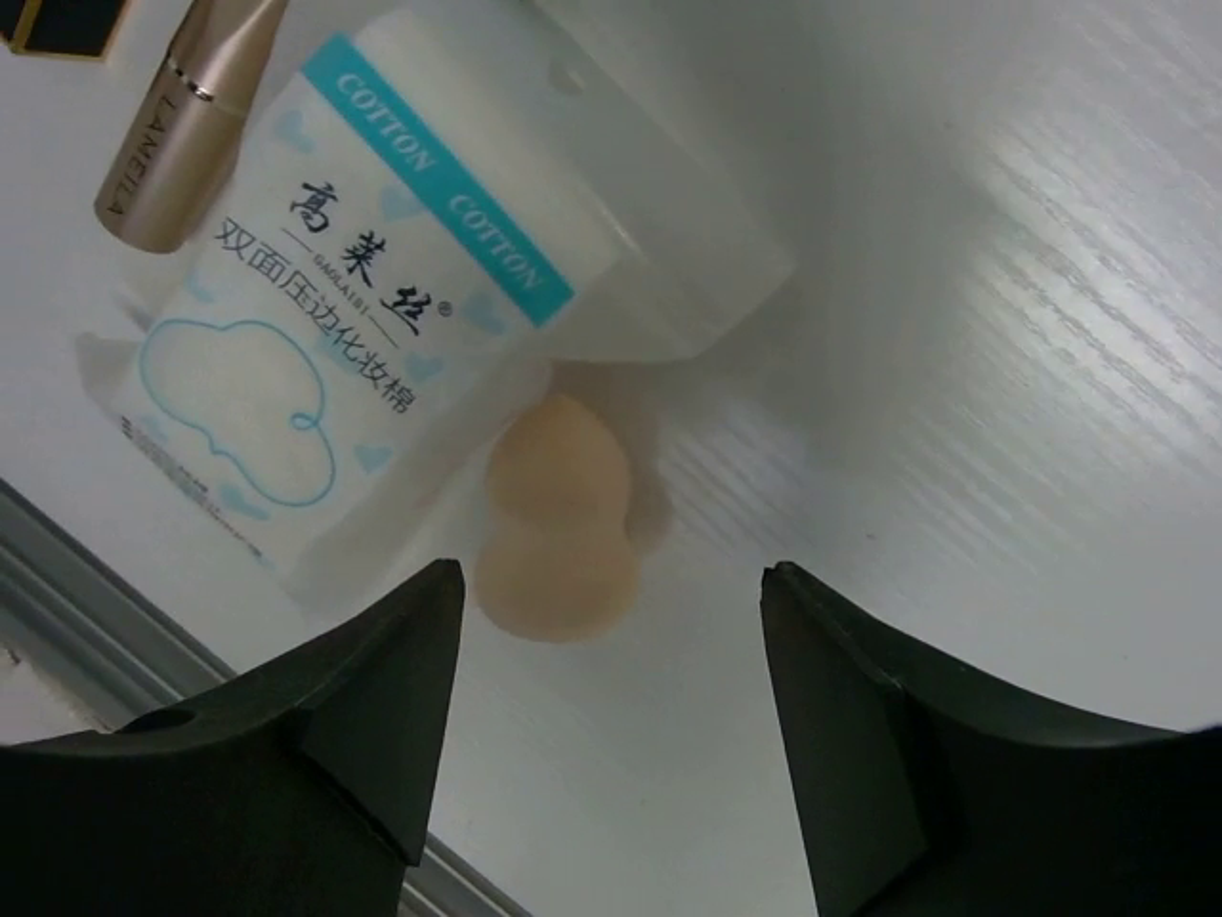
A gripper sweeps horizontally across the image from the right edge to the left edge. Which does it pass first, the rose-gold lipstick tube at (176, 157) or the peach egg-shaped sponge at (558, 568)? the peach egg-shaped sponge
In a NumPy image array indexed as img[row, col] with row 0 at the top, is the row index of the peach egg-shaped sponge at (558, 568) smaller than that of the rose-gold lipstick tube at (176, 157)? no
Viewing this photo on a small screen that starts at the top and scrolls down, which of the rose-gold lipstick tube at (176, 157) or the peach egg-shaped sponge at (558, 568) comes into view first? the rose-gold lipstick tube
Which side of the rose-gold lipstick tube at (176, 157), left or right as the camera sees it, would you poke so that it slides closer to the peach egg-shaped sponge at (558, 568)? left
